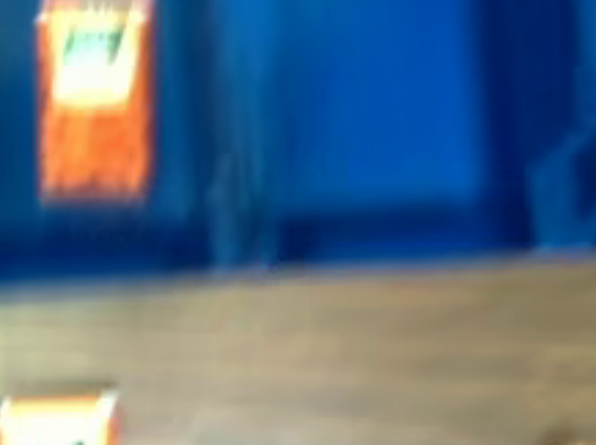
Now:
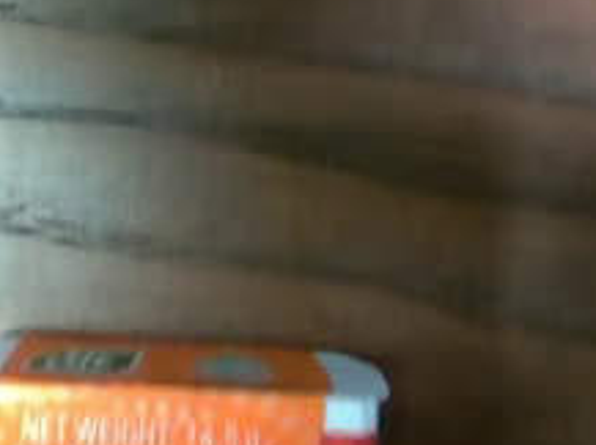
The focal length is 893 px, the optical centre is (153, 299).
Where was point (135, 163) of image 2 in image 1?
[36, 333]
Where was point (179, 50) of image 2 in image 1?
[45, 301]
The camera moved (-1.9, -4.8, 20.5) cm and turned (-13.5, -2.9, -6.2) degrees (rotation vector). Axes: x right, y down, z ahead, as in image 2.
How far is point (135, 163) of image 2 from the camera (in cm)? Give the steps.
In image 1: (36, 333)
Lens distortion: small
With the camera's turn undone = (36, 333) rotated by (13.5, 2.9, 6.2) degrees = (88, 110)
Shift in y = 110 - 163 = -53 px
Pixels from centre = 110 - 299 = -189 px
Depth = (focal length × move down - pixels from centre × move ahead) / shift = (893 × (-4.8) - (-189) × 20.5) / (-53) = (-4286.4 - (-3874.5)) / (-53) = -411.9 / (-53) = 7.8 cm
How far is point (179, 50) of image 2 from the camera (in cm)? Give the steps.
In image 1: (45, 301)
Lens distortion: small
With the camera's turn undone = (45, 301) rotated by (13.5, 2.9, 6.2) degrees = (100, 78)
Shift in x = 100 - 179 = -79 px
Pixels from centre = 100 - 153 = -53 px
Depth = (focal length × move right - pixels from centre × move ahead) / shift = (893 × (-1.9) - (-53) × 20.5) / (-79) = (-1696.7 - (-1086.5)) / (-79) = -610.2 / (-79) = 7.7 cm
